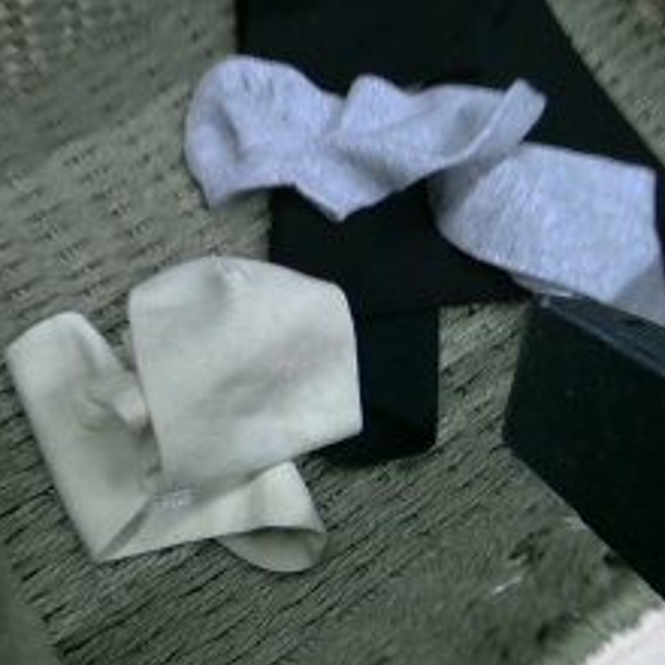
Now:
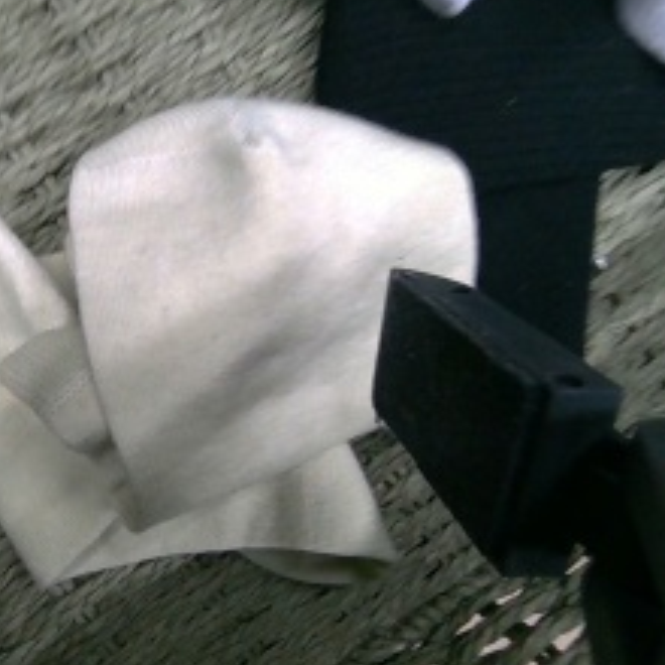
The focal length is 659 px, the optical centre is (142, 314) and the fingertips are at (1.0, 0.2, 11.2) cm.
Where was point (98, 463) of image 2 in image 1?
[139, 452]
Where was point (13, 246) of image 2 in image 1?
[93, 331]
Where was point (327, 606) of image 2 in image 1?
[287, 593]
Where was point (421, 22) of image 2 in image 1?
[324, 225]
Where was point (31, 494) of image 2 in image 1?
[90, 490]
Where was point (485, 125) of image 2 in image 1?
[363, 278]
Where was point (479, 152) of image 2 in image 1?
[361, 292]
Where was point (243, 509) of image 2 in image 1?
[228, 507]
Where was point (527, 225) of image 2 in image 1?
[396, 338]
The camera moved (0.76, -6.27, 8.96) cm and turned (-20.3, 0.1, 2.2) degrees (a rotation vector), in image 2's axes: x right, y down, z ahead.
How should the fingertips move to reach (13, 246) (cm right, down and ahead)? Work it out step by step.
Same point in image 1: (93, 331)
Lens distortion: small
With the camera's turn undone = (93, 331) rotated by (20.3, -0.1, -2.2) degrees = (85, 91)
Shift in y = 91 - 246 = -155 px
Pixels from centre = 91 - 314 = -223 px
Depth = (focal length × move down - pixels from centre × move ahead) / shift = (659 × (-6.27) - (-223) × 8.96) / (-155) = (-4131.93 - (-1998.08)) / (-155) = -2133.85 / (-155) = 13.8 cm
Right of the camera = (x - centre x) × depth / focal length = (13 - 142) × 13.8 / 659 = -2.7 cm
Down from the camera = (y - centre y) × depth / focal length = (246 - 314) × 13.8 / 659 = -1.4 cm
From the fingertips = (right, down, depth) - fingertips = (-2.7, -1.4, 13.8) - (1.0, 0.2, 11.2) = (-3.7, -1.6, 2.6) cm
Would the fingertips close on that exact spot? no
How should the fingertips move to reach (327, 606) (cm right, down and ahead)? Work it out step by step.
Same point in image 1: (287, 593)
Lens distortion: small
With the camera's turn undone = (287, 593) rotated by (20.3, -0.1, -2.2) degrees = (280, 339)
Shift in y = 339 - 606 = -267 px
Pixels from centre = 339 - 314 = 25 px
Depth = (focal length × move down - pixels from centre × move ahead) / shift = (659 × (-6.27) - 25 × 8.96) / (-267) = (-4131.93 - 224) / (-267) = -4355.93 / (-267) = 16.3 cm
Right of the camera = (x - centre x) × depth / focal length = (327 - 142) × 16.3 / 659 = 4.6 cm
Down from the camera = (y - centre y) × depth / focal length = (606 - 314) × 16.3 / 659 = 7.2 cm
From the fingertips = (right, down, depth) - fingertips = (4.6, 7.2, 16.3) - (1.0, 0.2, 11.2) = (3.6, 7.0, 5.1) cm
Would the fingertips close on that exact spot? no
